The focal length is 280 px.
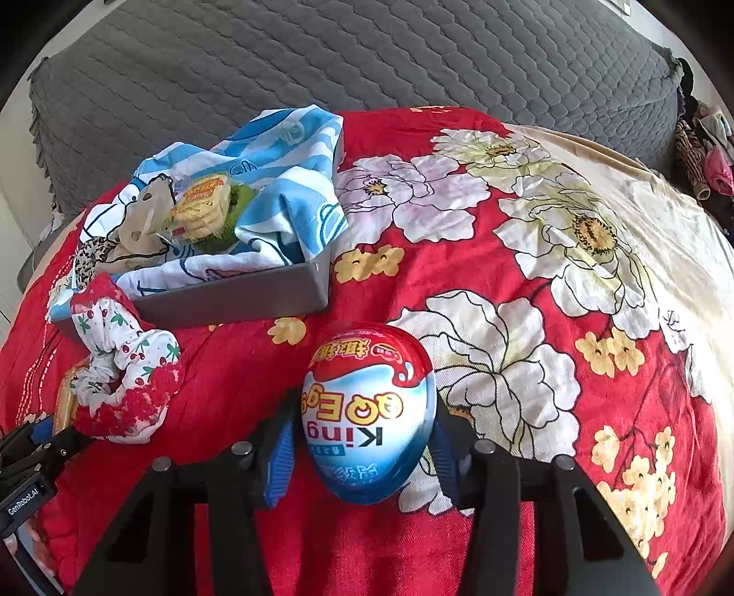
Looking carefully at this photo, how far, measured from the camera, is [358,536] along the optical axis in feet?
0.29

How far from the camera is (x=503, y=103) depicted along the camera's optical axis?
41.9 cm

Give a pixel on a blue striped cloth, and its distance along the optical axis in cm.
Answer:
(284, 151), 25.9 cm

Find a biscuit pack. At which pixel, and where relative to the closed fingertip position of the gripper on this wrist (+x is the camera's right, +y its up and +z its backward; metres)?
[202, 206], offset (-0.111, 0.113, -0.027)

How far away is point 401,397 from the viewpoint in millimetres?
86

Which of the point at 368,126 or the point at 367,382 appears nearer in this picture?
the point at 367,382

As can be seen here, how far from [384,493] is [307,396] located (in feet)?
0.14

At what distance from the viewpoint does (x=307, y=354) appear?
0.461 feet

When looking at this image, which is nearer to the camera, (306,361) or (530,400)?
(530,400)

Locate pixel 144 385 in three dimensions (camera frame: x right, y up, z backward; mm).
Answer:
(-121, -36, -117)

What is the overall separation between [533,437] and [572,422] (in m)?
0.02

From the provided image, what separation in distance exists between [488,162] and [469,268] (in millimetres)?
160

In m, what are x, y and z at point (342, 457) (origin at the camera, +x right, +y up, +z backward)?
(-0.007, -0.043, -0.080)

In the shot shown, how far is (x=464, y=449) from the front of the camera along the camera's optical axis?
0.07 metres

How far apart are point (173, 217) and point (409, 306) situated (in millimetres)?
172

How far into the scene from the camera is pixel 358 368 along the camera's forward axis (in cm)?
8.8

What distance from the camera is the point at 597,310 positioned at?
12.3 centimetres

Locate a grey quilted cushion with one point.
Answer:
(367,59)

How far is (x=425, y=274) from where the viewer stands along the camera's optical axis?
0.15 metres

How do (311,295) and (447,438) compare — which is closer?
(447,438)
